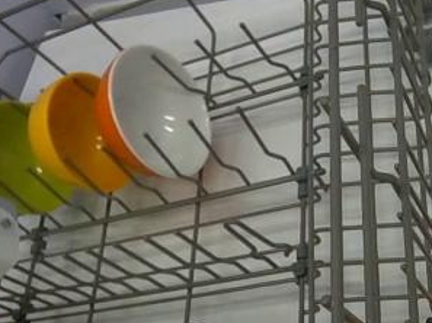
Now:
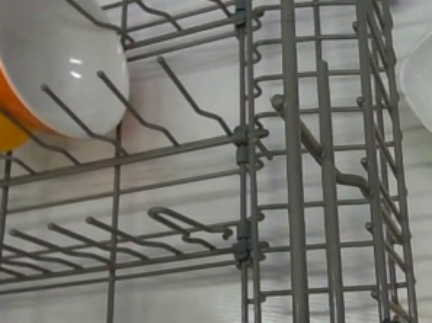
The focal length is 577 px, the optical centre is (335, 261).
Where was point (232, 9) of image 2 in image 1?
[297, 75]
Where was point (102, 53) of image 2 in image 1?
[191, 111]
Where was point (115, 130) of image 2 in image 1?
[198, 173]
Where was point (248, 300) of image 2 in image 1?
[304, 311]
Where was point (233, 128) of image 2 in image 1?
[296, 168]
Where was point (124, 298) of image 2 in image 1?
[198, 317]
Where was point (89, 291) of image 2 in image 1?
[167, 311]
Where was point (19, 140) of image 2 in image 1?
[121, 182]
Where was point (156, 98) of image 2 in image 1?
[233, 148]
